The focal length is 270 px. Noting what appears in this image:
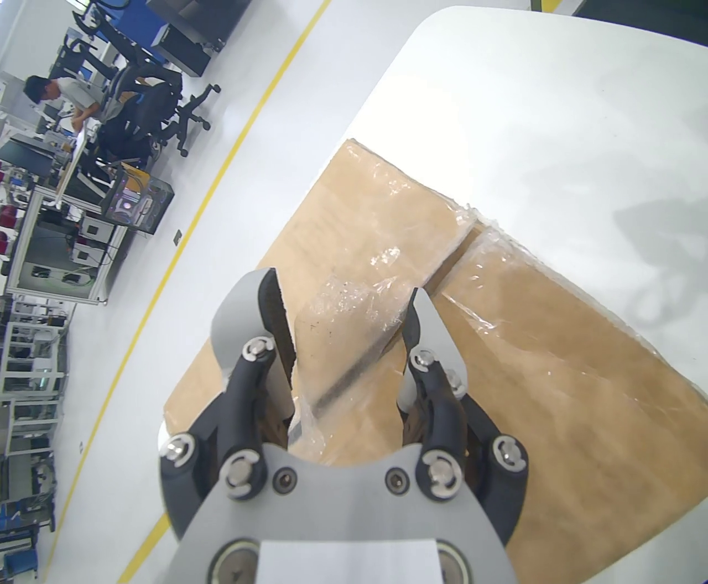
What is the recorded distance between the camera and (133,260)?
258.5 centimetres

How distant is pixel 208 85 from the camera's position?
2144 millimetres

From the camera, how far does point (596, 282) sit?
21.7cm

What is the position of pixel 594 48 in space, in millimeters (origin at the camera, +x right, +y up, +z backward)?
(263, 259, -237)

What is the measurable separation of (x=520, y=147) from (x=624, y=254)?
0.145m

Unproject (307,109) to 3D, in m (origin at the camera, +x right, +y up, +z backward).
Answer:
(-0.214, 1.059, -1.475)

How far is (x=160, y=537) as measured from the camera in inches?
62.14

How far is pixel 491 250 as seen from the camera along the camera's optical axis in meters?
0.120

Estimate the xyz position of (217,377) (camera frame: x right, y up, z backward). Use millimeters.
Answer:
(-108, -71, -219)

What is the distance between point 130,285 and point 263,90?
2159 mm

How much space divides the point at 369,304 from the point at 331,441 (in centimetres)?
8.0

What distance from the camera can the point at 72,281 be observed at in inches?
103.93

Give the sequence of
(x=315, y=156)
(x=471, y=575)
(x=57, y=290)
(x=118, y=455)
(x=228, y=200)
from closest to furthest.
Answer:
(x=471, y=575) → (x=315, y=156) → (x=228, y=200) → (x=118, y=455) → (x=57, y=290)

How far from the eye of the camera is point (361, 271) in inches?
6.04

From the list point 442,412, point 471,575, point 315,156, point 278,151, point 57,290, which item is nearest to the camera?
point 471,575

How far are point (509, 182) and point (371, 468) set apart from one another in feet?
1.019

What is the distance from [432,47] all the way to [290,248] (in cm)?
38.5

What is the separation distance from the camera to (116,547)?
75.34 inches

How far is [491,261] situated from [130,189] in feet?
9.534

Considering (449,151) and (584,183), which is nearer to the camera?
(584,183)

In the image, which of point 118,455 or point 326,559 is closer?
point 326,559

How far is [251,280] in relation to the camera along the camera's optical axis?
11.3 centimetres

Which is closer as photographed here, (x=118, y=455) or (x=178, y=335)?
(x=178, y=335)
